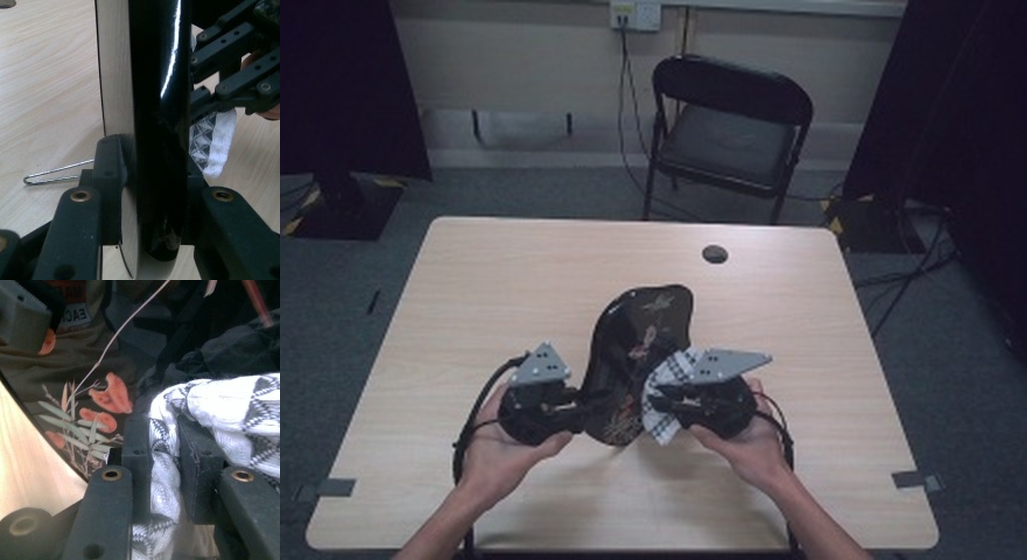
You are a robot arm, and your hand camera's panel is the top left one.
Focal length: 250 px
Query: distance between the cloth near [213, 140] and the point at [51, 66] (inches)?
Result: 9
Query: dist the point at [218, 155] to the point at [20, 84] (inches)?
Result: 9
Query: Estimate the distance between the camera and the cloth near [213, 140]. (in inches)
Result: 7
